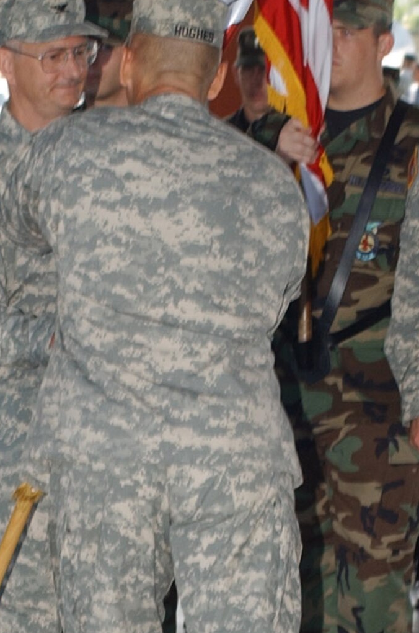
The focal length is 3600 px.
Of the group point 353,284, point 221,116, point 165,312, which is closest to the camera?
point 165,312

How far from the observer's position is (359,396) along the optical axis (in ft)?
32.5

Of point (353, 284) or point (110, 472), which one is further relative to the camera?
point (353, 284)

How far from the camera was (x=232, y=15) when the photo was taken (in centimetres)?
1000

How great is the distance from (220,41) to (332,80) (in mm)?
2570

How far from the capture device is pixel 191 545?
7235 mm

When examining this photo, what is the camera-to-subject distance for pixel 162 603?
24.4 feet

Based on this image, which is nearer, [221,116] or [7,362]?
[7,362]

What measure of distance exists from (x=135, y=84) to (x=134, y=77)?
14 millimetres

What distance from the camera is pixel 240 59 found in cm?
1357

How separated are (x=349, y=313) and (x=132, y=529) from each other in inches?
109

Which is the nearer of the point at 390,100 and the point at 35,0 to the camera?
the point at 35,0

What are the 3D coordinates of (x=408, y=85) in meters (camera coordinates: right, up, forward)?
(3.16, 3.65, 57.30)

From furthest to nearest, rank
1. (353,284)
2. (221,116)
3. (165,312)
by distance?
(221,116) → (353,284) → (165,312)

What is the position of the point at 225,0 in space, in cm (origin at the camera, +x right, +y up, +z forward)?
(4, 88, 1007)

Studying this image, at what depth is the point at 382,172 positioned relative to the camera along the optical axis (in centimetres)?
981

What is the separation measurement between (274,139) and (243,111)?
5.91 ft

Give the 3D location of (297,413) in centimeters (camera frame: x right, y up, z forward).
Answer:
(24, -27, 1005)

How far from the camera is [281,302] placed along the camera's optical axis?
736 cm

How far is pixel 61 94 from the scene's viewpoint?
8.18 m

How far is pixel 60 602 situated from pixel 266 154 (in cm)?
118

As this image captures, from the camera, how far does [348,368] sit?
9921mm

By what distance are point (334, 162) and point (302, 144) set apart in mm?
524
